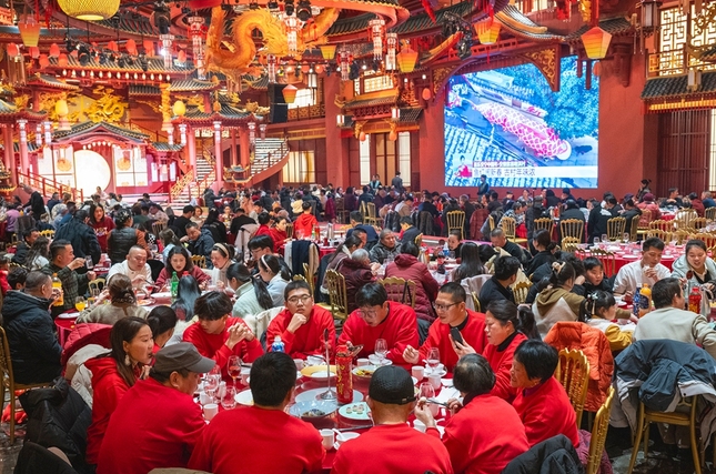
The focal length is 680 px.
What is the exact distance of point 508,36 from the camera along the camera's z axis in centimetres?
1561

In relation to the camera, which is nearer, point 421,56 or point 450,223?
point 450,223

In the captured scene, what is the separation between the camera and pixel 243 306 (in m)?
5.00

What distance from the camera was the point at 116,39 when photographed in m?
16.3

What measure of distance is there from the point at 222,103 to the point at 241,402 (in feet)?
71.3

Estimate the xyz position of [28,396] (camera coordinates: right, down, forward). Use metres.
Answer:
(-1.31, 0.64, 2.72)

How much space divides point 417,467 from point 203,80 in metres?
22.5

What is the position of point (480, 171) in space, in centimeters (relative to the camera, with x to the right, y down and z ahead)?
(324, -174, 1799)

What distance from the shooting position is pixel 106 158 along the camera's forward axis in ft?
85.1

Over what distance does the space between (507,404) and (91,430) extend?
180cm

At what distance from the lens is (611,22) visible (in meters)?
13.4

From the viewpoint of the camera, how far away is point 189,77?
23796 mm

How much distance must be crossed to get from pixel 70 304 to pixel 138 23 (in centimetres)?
755

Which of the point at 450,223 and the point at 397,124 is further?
the point at 397,124

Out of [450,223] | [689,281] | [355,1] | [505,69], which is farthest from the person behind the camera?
[505,69]

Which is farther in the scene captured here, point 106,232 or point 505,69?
point 505,69

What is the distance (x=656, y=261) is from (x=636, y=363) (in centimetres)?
209

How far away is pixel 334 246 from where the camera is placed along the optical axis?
29.9 ft

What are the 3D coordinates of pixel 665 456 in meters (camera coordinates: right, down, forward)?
(1.96, 1.40, 4.29)

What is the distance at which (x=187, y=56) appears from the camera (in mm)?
18739

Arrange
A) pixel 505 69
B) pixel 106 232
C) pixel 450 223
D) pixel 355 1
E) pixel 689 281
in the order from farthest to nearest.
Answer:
pixel 505 69, pixel 450 223, pixel 106 232, pixel 355 1, pixel 689 281

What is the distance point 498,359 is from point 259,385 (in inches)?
60.6

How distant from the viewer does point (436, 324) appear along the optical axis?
4019 mm
